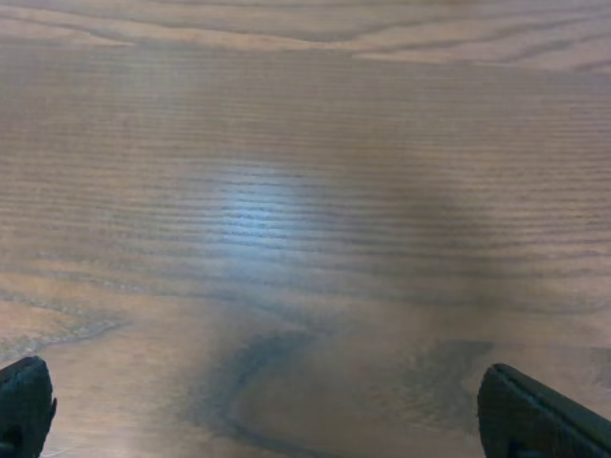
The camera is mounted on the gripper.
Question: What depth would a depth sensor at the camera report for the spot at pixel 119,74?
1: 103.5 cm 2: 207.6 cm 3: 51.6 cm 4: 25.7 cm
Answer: 4

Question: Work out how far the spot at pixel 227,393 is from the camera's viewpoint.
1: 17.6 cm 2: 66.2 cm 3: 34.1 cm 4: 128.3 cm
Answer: 1

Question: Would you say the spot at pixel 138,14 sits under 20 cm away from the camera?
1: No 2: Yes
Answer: 1

